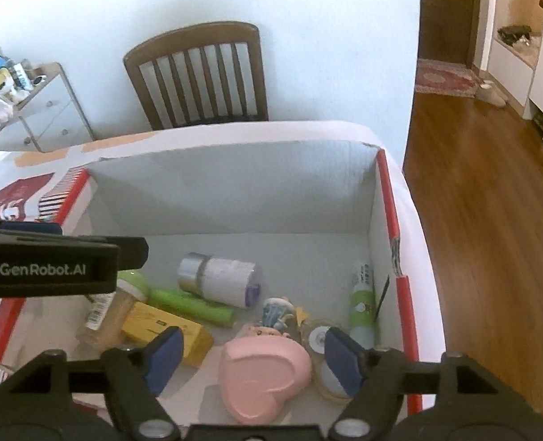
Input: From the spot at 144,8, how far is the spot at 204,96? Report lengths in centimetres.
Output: 39.6cm
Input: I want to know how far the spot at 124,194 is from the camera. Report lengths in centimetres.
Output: 31.6cm
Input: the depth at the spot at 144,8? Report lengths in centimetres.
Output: 87.6cm
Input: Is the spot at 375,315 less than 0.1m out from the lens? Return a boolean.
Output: False
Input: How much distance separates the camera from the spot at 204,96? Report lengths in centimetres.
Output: 112.2cm
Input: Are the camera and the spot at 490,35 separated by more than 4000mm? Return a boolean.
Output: False
